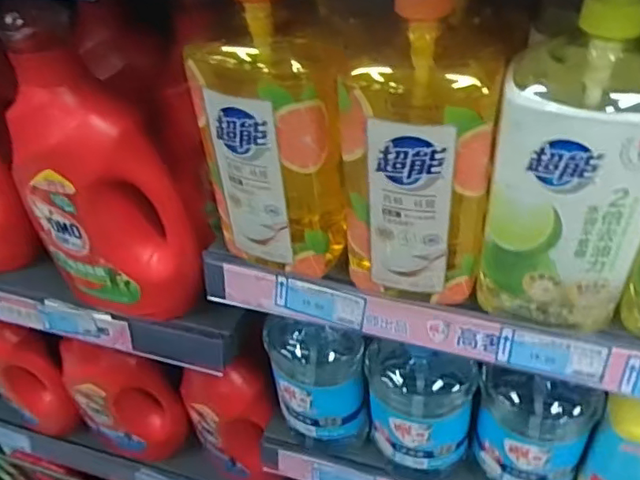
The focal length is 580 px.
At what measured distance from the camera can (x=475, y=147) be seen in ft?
1.233

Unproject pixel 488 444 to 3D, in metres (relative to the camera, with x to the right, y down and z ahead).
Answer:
(0.187, 0.226, 0.625)

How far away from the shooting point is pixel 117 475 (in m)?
1.046

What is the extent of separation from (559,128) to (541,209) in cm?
6.0

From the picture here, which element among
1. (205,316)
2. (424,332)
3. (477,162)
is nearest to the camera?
(477,162)

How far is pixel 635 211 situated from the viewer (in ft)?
1.161

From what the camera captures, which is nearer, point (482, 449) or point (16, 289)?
point (482, 449)

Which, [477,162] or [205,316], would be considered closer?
[477,162]

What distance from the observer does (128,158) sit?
539 millimetres

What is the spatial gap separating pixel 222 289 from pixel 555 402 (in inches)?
14.07

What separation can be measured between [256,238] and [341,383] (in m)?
0.264

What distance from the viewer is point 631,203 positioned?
1.146 ft

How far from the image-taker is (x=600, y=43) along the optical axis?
324 mm

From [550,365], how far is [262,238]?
0.852ft

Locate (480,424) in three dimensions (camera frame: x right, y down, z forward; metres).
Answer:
(0.179, 0.204, 0.628)

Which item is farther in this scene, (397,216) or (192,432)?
(192,432)

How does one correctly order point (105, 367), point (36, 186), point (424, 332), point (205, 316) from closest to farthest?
point (424, 332)
point (36, 186)
point (205, 316)
point (105, 367)

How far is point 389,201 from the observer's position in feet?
1.347

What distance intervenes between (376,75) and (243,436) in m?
0.599

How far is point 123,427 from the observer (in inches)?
36.01

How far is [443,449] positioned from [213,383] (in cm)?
34.1

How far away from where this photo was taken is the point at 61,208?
569 mm

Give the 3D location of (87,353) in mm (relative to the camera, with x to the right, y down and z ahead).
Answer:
(-308, 152, 798)
